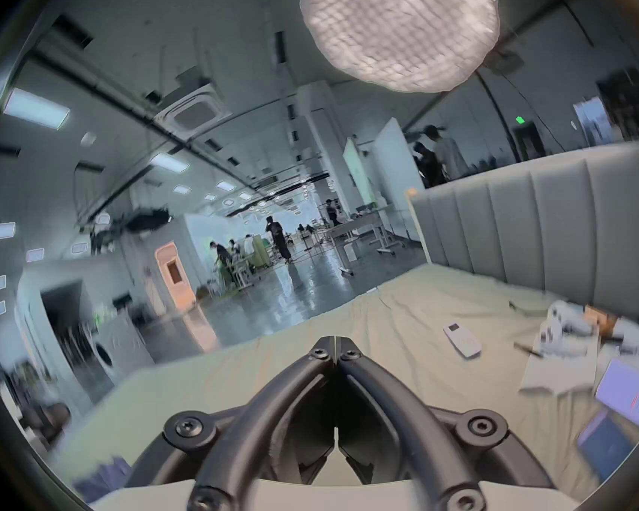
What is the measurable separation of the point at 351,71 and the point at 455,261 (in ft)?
3.432

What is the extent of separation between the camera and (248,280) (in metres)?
5.603

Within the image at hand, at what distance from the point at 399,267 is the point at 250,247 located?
16.728ft

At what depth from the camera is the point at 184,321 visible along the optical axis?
4.201m

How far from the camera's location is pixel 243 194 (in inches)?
279.14

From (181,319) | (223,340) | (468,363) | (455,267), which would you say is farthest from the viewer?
(181,319)

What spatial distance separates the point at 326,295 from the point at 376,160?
2.480 metres

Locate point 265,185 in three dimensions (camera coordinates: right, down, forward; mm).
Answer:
(-1911, -2446, 7065)

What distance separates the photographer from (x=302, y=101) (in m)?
3.781

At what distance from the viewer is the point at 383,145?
111.58 inches

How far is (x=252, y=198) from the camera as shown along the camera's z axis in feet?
23.498

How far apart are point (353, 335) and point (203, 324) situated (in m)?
3.699

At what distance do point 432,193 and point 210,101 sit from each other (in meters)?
3.459

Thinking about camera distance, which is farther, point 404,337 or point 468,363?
point 404,337

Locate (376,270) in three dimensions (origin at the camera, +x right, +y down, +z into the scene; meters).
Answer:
(0.759, 0.208, 2.761)

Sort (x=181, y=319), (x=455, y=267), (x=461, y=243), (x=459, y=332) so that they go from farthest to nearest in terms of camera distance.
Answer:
1. (x=181, y=319)
2. (x=455, y=267)
3. (x=461, y=243)
4. (x=459, y=332)

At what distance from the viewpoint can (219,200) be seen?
275.48 inches

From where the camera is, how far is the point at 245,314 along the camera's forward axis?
10.426 feet

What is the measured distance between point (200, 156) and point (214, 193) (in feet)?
7.828

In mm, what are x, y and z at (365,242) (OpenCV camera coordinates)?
(1074, -317, 4942)

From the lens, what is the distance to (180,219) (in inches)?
242.82

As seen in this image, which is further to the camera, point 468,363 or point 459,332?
point 459,332

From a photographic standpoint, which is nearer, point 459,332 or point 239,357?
point 459,332
